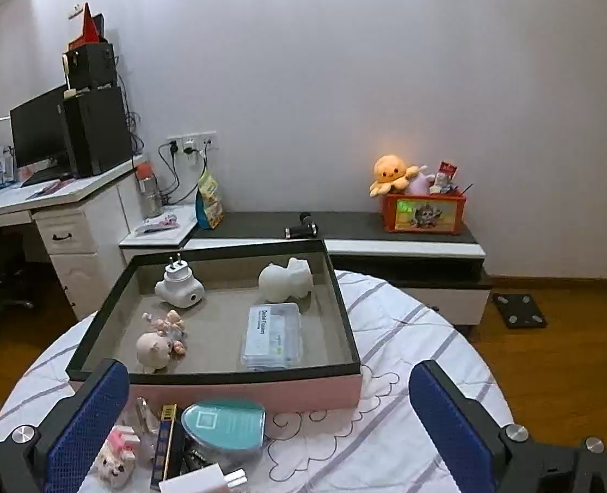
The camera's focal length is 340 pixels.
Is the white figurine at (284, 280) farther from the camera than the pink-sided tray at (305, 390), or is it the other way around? The white figurine.
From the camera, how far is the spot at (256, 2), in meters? 1.127 m.
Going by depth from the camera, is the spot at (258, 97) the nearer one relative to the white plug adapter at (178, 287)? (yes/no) No.
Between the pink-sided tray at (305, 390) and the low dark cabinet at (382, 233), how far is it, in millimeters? 1098 mm.
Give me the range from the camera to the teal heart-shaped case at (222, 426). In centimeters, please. 23.8 cm.
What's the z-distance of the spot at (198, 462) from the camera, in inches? 9.0 in.
